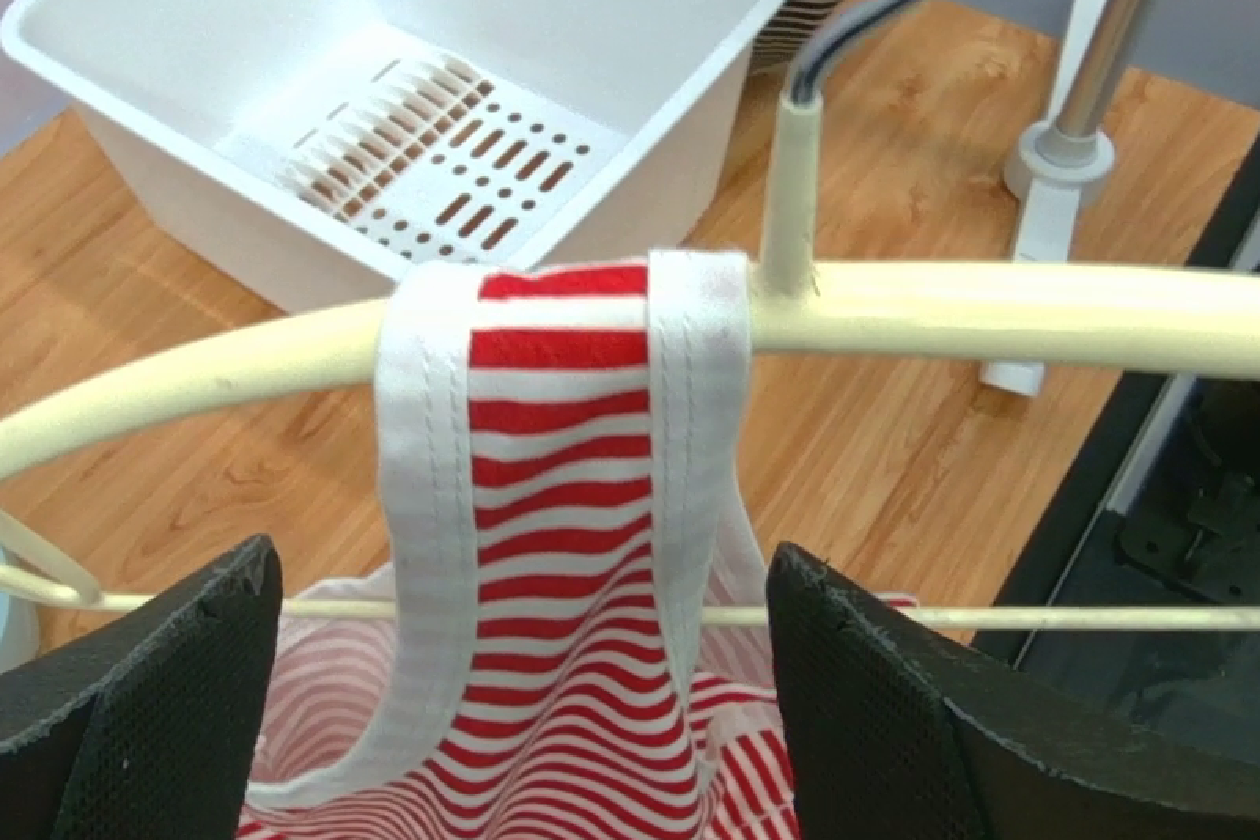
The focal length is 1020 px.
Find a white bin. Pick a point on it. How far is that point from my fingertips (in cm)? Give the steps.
Where the fingertips would meet: at (522, 569), depth ≈ 14.9 cm
White bin: at (397, 62), depth ≈ 70.8 cm
Forward = object depth - fingertip depth = 70.8 - 14.9 = 55.9 cm
Right of the fingertips ≈ -9.0 cm
Down from the fingertips ≈ -28.1 cm
Distance = sqrt(forward^2 + right^2 + down^2) = sqrt(55.9^2 + (-9.0)^2 + (-28.1)^2) = 63.2 cm
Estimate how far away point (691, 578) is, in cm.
14.7
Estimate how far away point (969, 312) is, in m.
0.118
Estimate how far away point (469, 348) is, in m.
0.126
